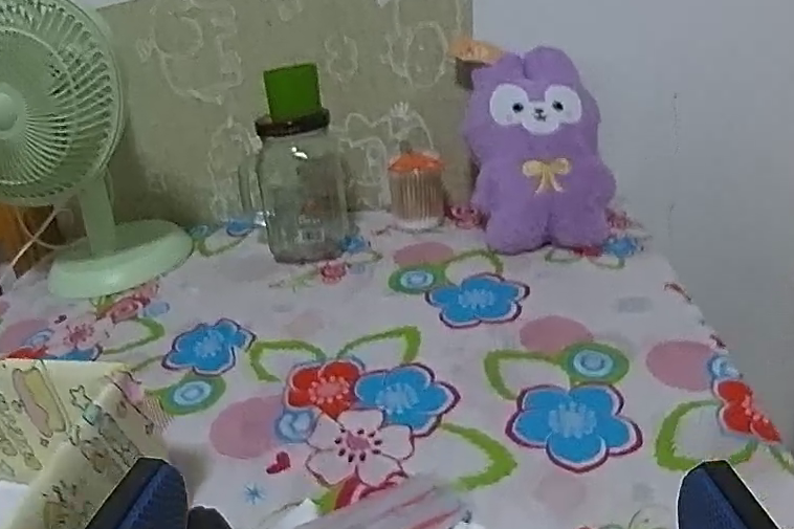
which way must the purple plush rabbit travel sideways to end up centred in the photo?
left
Is the purple plush rabbit more than 3 inches wide from edge to edge? (yes/no)
yes
